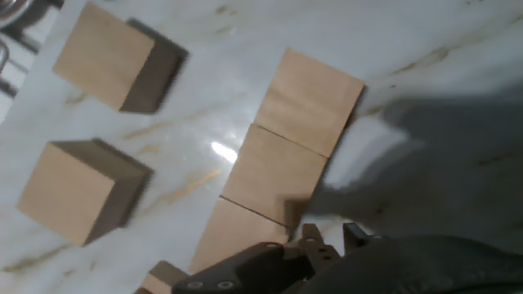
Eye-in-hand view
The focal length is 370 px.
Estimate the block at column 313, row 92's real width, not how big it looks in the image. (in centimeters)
About 5.9 cm

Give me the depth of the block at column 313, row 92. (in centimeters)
About 26.0 cm

